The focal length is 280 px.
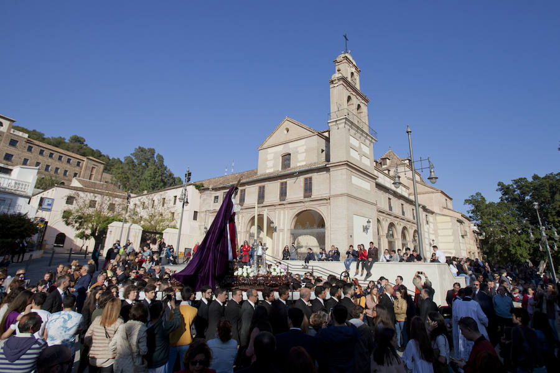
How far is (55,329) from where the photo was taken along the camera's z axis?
418 centimetres

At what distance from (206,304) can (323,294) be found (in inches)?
103

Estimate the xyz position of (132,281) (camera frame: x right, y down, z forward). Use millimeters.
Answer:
(-3415, 2193, 6543)

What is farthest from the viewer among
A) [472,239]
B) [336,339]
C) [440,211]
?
[472,239]

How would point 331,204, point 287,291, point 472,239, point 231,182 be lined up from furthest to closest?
point 472,239 > point 231,182 > point 331,204 > point 287,291

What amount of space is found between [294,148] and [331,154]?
15.2 ft

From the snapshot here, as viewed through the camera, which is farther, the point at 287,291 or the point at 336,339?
the point at 287,291

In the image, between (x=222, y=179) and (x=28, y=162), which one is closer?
(x=222, y=179)

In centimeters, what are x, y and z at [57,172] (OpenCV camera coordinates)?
(-4611, -290, 5869)

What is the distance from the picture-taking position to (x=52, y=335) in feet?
13.6

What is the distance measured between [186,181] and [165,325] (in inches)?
681

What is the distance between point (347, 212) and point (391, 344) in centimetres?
1923

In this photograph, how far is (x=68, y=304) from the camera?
4.48 m

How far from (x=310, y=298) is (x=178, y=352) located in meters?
3.27

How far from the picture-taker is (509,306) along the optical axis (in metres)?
7.77

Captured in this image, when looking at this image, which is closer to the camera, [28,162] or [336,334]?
[336,334]

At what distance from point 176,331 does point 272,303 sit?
208 cm

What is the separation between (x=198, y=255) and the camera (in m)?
7.79

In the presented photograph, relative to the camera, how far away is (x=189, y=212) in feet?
107

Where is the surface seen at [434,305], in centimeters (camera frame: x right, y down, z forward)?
(369, 284, 676)

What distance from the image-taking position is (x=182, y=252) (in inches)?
1109

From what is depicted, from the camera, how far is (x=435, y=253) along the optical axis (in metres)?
15.2

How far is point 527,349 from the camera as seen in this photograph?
423cm
